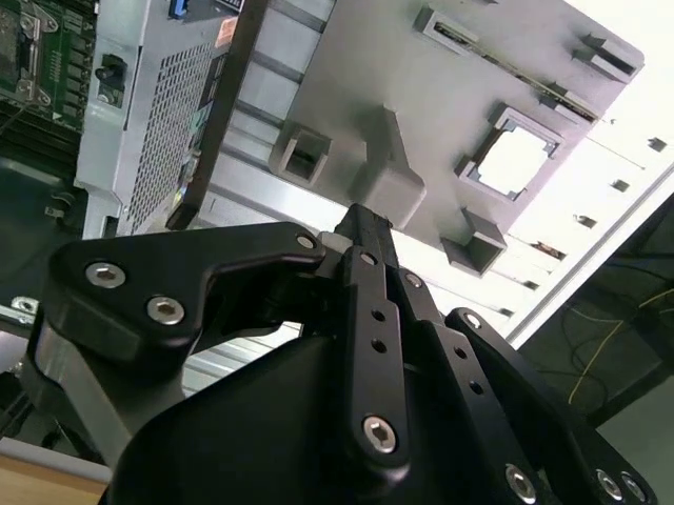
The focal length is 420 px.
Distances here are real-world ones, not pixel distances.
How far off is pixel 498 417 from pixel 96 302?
0.07 meters

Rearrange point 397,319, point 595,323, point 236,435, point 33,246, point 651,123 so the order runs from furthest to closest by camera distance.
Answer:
point 595,323 → point 651,123 → point 33,246 → point 397,319 → point 236,435

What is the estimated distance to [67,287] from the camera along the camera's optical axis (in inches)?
2.58

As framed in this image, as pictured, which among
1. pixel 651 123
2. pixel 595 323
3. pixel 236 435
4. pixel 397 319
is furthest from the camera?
pixel 595 323

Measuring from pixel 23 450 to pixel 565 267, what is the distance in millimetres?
1136

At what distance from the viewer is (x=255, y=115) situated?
1.103 ft

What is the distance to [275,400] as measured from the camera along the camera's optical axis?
7.0 cm

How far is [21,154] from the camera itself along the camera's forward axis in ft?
1.12

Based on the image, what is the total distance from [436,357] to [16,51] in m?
0.37

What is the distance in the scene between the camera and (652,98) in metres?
0.32

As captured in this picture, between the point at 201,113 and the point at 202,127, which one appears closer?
the point at 201,113

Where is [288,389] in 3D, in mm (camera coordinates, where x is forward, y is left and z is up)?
(73, 8, -25)

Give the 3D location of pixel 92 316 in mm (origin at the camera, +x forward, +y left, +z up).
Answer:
(65, 38, -10)

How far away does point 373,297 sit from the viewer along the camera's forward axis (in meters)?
0.10

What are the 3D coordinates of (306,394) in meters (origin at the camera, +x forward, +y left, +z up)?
(0.074, 0.005, -0.026)

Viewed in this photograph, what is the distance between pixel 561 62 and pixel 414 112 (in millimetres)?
110

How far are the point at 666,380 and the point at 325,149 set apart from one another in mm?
1881

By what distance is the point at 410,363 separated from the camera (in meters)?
0.10

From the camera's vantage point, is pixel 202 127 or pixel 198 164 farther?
pixel 198 164

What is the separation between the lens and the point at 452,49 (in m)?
0.30

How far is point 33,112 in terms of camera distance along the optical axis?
1.057ft

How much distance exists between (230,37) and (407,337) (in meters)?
0.26
